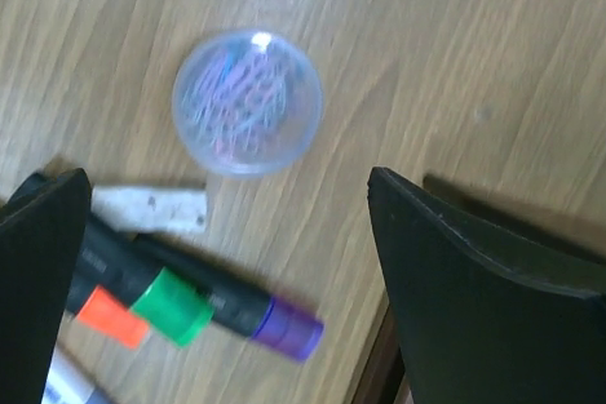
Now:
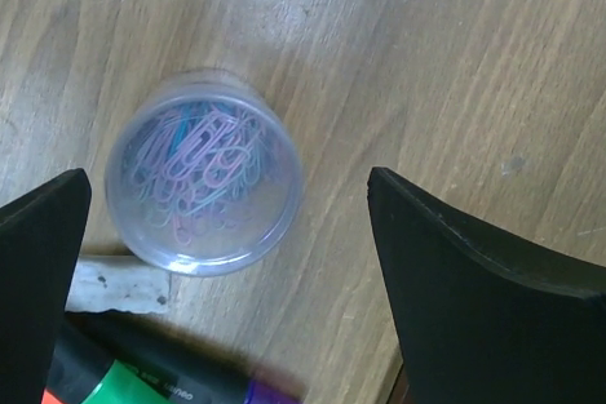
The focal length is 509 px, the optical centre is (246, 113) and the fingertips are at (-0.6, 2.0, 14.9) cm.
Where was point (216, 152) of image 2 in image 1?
[253, 86]
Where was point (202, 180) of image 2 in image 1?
[242, 106]
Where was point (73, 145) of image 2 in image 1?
[129, 89]
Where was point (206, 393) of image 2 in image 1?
[235, 301]
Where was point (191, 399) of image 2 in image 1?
[223, 306]
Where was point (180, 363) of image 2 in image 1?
[213, 276]
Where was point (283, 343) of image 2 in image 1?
[298, 264]
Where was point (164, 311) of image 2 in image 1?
[201, 231]
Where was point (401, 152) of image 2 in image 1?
[394, 100]
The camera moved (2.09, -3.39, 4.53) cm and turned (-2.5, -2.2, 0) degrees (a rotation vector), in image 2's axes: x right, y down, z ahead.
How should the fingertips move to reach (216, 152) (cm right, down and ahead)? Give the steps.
In image 1: (253, 86)
Lens distortion: small
Without the rotation = (253, 86) rotated by (2.5, 2.2, 0) degrees = (273, 64)
Disparity in y = 64 - 152 = -88 px
Pixels from centre = 64 - 113 = -49 px
Depth = (focal length · move down - pixels from centre · move ahead) / disparity = (509 · (-3.39) - (-49) · 4.53) / (-88) = (-1725.51 - (-221.97)) / (-88) = -1503.54 / (-88) = 17.1 cm
Right of the camera = (x - centre x) · depth / focal length = (216 - 246) · 17.1 / 509 = -1.0 cm
Down from the camera = (y - centre y) · depth / focal length = (152 - 113) · 17.1 / 509 = 1.3 cm
Offset = (right, down, depth) - fingertips = (-1.0, 1.3, 17.1) - (-0.6, 2.0, 14.9) = (-0.4, -0.7, 2.2) cm
Between the fingers? no
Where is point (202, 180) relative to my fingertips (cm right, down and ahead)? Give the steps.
In image 1: (242, 106)
Lens distortion: small
Without the rotation = (242, 106) rotated by (2.5, 2.2, 0) degrees = (262, 84)
Disparity in y = 84 - 180 = -96 px
Pixels from centre = 84 - 113 = -29 px
Depth = (focal length · move down - pixels from centre · move ahead) / disparity = (509 · (-3.39) - (-29) · 4.53) / (-96) = (-1725.51 - (-131.37)) / (-96) = -1594.14 / (-96) = 16.6 cm
Right of the camera = (x - centre x) · depth / focal length = (202 - 246) · 16.6 / 509 = -1.4 cm
Down from the camera = (y - centre y) · depth / focal length = (180 - 113) · 16.6 / 509 = 2.2 cm
Offset = (right, down, depth) - fingertips = (-1.4, 2.2, 16.6) - (-0.6, 2.0, 14.9) = (-0.8, 0.2, 1.7) cm
Between the fingers? maybe
